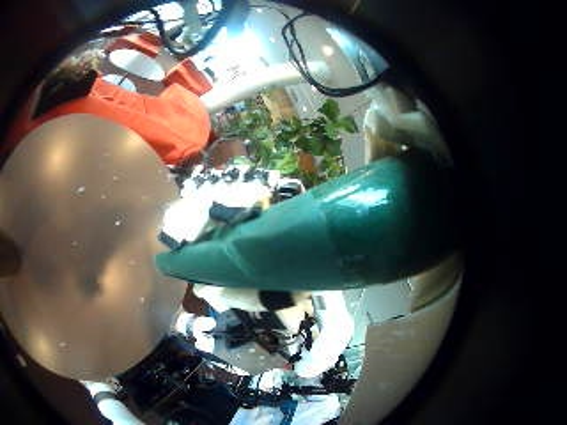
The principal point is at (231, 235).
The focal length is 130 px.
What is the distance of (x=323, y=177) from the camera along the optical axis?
5.666 ft

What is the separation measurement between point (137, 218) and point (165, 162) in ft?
3.153

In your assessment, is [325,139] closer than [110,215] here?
No

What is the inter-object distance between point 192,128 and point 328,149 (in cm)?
160.7

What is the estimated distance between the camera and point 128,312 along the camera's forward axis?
0.309 meters

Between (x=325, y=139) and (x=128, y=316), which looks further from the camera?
(x=325, y=139)

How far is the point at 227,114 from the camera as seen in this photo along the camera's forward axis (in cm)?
275.9

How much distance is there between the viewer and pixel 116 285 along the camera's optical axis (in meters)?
0.300

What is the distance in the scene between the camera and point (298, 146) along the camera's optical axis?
1.466m

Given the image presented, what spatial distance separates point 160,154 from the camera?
0.794 metres

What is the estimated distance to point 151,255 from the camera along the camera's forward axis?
433 millimetres

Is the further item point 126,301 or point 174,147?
point 174,147

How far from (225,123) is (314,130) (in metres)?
2.812

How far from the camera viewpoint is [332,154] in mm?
1008

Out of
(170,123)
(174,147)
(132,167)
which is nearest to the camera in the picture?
(132,167)

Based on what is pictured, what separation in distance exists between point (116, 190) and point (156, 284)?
0.356 meters

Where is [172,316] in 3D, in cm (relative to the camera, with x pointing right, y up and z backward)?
(-22.6, -32.0, -45.1)

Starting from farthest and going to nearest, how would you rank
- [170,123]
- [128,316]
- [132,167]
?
1. [170,123]
2. [132,167]
3. [128,316]

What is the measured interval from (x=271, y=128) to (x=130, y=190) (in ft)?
6.717

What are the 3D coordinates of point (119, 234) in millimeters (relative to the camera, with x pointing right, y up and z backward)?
(-344, 3, -340)

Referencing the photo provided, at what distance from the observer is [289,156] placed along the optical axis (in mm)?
774

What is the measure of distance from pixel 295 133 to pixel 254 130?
1.989 feet

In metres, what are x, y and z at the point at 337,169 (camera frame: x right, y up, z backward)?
(1.281, 0.795, -1.186)
